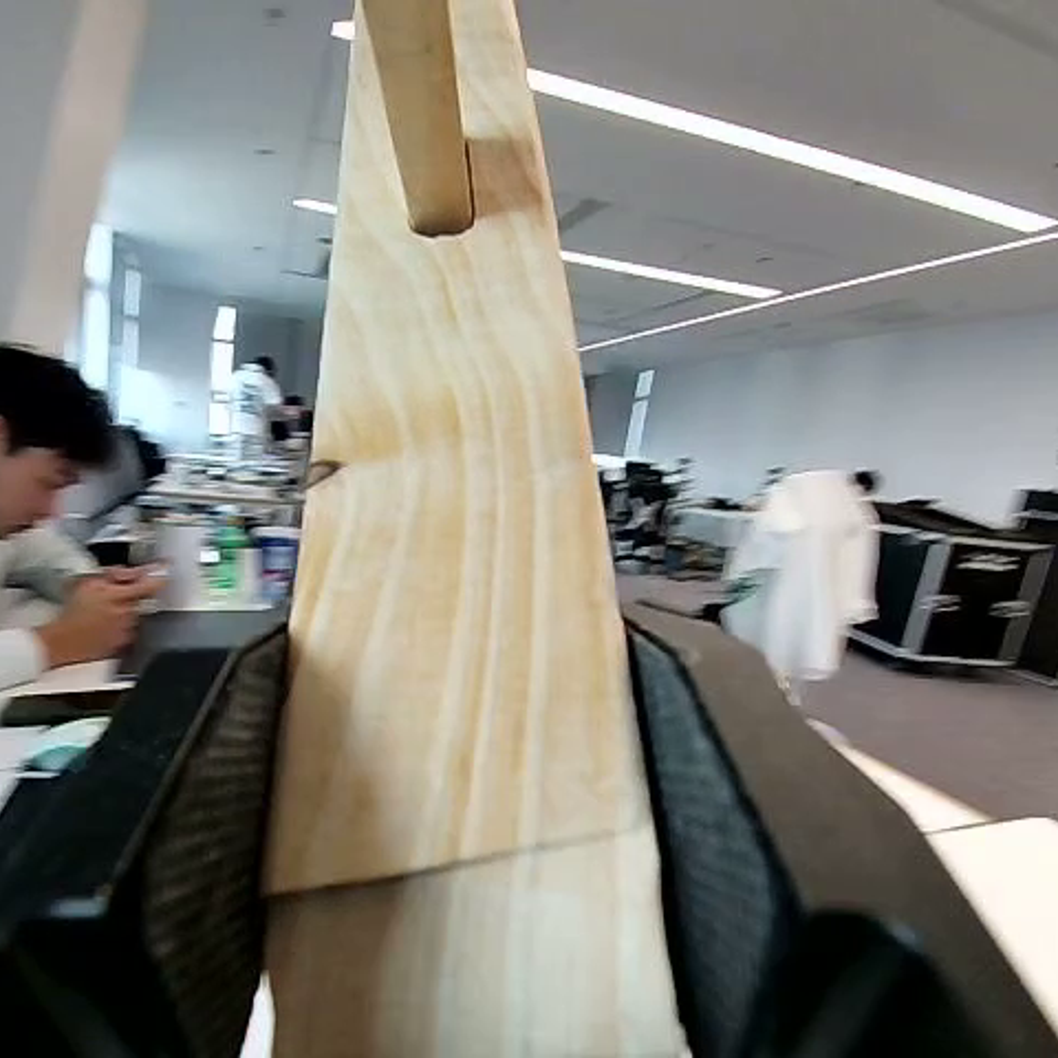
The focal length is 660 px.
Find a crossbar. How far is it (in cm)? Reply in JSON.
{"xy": [415, 111], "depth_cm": 10.0}
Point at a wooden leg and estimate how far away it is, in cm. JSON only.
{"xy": [452, 530], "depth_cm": 8.8}
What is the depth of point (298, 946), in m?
0.07
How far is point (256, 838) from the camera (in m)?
0.07
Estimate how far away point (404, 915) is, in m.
0.07
